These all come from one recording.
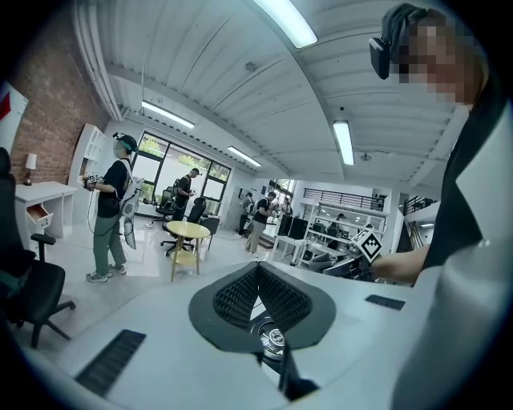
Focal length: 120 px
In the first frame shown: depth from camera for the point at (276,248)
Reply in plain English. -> 13.9 feet.
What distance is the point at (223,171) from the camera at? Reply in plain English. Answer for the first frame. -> 16.8 feet from the camera.
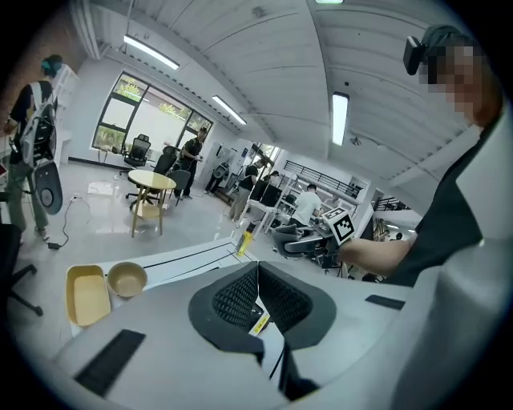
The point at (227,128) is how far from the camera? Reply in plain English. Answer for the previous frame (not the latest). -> Depth: 8.3 feet.
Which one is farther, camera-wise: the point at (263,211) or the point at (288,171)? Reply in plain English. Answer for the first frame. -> The point at (288,171), it's more distant.
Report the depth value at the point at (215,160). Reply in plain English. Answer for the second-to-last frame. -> About 15.5 feet.
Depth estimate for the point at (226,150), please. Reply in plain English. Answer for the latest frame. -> 15.2 feet, roughly.
